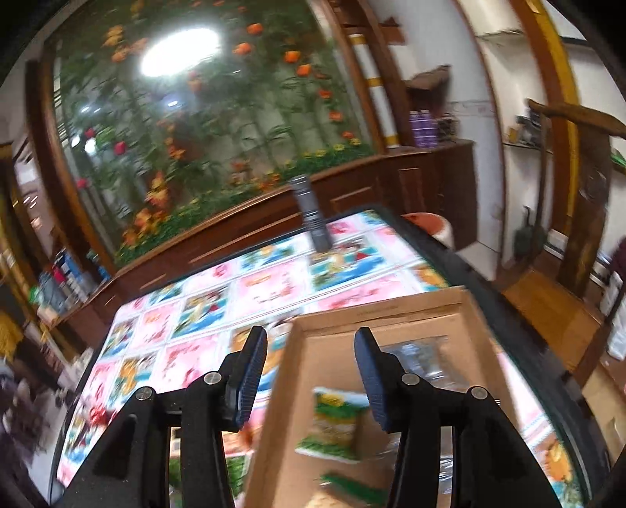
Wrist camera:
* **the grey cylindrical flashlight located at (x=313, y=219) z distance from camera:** 443 millimeters
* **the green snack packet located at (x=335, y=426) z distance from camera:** 167 millimeters
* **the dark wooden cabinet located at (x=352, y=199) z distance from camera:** 1281 millimeters
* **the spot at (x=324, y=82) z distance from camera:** 1028 millimeters
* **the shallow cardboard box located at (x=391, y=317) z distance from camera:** 265 millimeters
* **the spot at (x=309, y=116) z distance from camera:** 1128 millimeters
